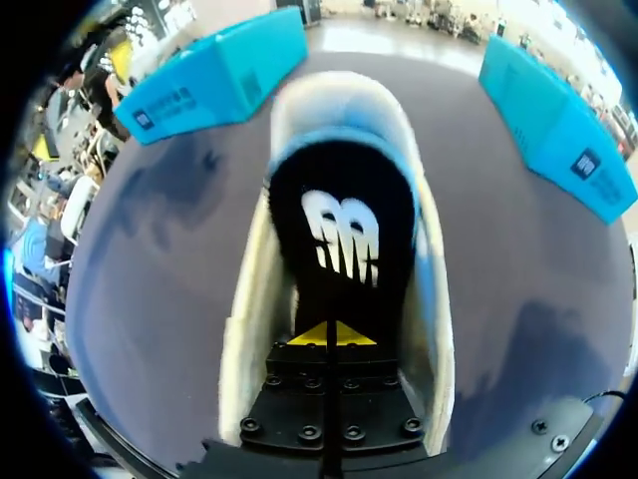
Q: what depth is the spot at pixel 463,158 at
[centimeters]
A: 19.6 centimeters
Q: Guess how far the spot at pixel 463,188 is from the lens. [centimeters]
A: 18.2 centimeters
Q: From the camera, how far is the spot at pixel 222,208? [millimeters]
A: 199 millimeters
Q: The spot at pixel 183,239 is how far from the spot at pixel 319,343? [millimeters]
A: 201 millimeters
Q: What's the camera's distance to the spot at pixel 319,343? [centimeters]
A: 8.2 centimeters
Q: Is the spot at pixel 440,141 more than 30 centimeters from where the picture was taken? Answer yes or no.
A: no
